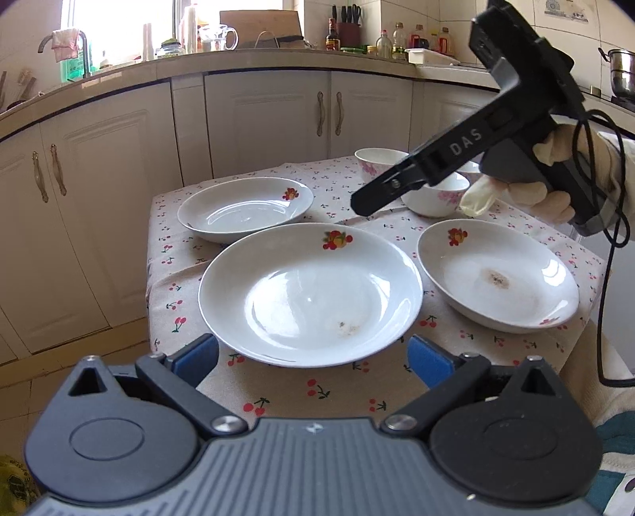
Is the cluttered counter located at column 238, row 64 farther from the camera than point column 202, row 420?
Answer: Yep.
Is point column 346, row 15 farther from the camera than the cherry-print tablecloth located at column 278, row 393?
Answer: Yep.
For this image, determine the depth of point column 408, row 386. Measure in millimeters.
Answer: 186 millimeters.
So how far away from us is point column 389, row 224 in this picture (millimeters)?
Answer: 382 millimeters.
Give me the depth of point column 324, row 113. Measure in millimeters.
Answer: 838 millimeters.
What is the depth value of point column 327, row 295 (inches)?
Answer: 10.3 inches.
